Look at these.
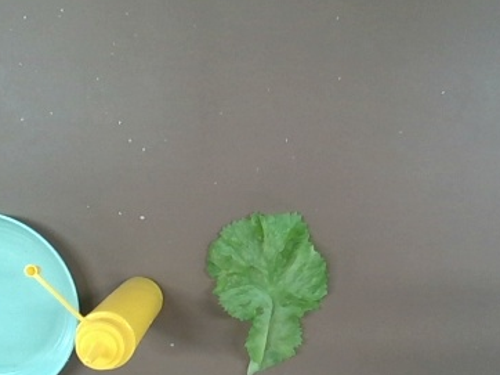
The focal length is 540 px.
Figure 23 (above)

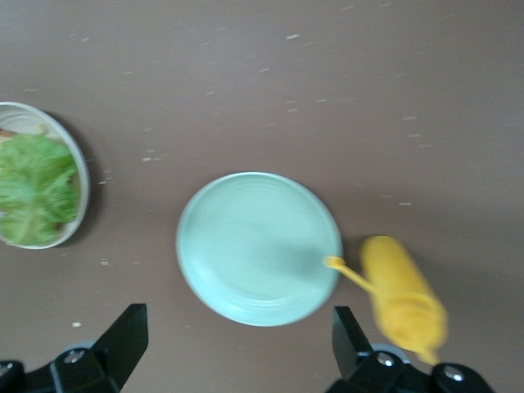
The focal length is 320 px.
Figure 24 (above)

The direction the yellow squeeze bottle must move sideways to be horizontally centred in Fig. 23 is right.
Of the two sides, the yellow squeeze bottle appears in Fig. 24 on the right.
